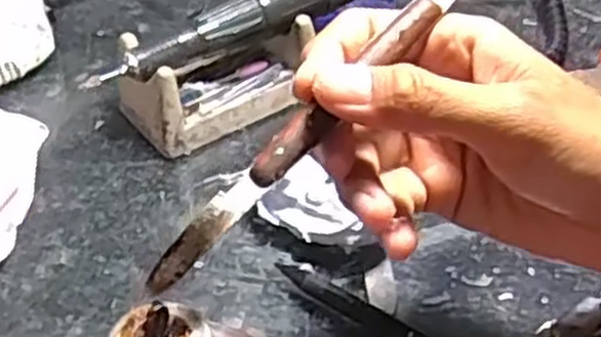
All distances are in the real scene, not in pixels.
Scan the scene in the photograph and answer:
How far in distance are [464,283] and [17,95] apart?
0.266 m

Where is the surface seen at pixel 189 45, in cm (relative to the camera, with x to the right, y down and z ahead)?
(-5.5, -6.1, 40.2)

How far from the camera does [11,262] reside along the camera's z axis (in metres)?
0.357

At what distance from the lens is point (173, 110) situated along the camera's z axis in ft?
1.285

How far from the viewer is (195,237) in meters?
0.221

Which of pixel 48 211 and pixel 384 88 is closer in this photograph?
pixel 384 88

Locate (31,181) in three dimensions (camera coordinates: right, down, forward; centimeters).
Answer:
(-12.6, 0.6, 38.6)

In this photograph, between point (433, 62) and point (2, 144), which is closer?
point (433, 62)

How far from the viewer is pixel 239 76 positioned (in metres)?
0.435

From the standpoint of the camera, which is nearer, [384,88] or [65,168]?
[384,88]

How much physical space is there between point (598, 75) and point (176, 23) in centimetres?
25.4

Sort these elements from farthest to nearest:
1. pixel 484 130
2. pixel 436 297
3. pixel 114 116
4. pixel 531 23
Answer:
1. pixel 531 23
2. pixel 114 116
3. pixel 436 297
4. pixel 484 130

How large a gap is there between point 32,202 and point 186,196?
0.236ft

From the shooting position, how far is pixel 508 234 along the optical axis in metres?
0.278

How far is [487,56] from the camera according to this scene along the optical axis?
253 mm

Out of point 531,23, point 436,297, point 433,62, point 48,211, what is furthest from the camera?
point 531,23

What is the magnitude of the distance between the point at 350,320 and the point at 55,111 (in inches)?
8.32

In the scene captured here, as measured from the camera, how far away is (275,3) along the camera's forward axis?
0.419m

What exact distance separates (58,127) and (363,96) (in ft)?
0.798

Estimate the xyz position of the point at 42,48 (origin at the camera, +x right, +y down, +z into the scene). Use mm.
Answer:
(-145, -67, 459)

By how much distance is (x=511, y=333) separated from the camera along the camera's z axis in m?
0.313

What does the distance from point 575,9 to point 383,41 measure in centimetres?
29.7

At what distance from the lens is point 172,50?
0.398 metres
